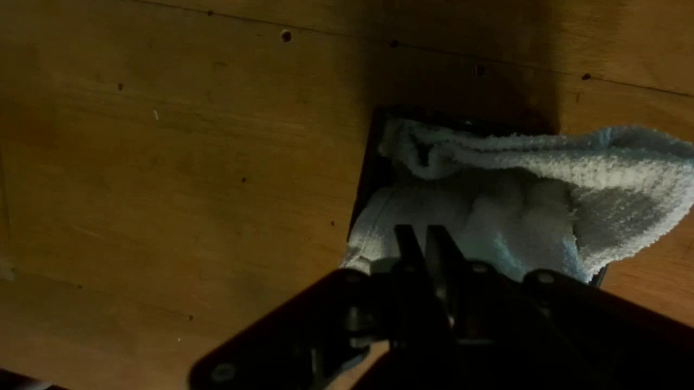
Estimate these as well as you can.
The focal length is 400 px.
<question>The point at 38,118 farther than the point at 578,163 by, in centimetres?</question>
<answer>22.7 centimetres</answer>
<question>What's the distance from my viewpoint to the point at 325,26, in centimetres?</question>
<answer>32.6 centimetres</answer>
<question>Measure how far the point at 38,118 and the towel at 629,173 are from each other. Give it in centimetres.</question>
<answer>49.2 centimetres</answer>
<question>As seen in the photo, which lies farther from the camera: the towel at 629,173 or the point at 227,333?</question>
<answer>the point at 227,333</answer>
